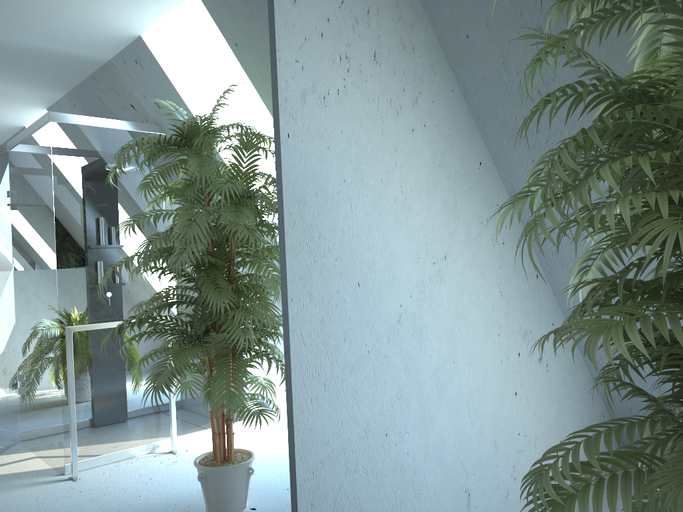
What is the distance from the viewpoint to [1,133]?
50.3 inches

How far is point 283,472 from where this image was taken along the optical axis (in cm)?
173

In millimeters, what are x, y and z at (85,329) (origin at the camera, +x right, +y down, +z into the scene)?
(-596, 170, 1378)

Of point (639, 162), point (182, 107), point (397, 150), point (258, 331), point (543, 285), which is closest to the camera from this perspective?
point (639, 162)

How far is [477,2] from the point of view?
207 centimetres

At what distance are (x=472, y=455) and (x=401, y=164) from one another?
3.79 ft

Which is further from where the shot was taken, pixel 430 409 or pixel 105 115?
pixel 430 409

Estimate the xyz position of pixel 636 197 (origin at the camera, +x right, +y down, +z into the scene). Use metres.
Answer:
(0.51, -0.10, 1.01)

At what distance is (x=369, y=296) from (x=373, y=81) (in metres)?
0.73

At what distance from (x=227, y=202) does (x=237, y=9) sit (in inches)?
21.9

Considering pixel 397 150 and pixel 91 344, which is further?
pixel 397 150

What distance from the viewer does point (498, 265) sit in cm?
247

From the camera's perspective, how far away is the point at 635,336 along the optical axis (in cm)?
97

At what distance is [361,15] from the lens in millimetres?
1994

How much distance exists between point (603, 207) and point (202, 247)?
100 cm

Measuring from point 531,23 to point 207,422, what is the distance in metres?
1.64

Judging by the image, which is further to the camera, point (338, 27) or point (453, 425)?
point (453, 425)

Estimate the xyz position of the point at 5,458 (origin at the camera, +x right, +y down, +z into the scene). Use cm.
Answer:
(-72, 43, 126)

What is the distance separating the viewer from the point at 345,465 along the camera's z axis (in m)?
1.87

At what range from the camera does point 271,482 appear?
5.58 feet

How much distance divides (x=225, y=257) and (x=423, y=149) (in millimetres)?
918

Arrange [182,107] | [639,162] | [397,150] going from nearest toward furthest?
[639,162] → [182,107] → [397,150]

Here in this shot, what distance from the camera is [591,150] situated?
1.46 metres
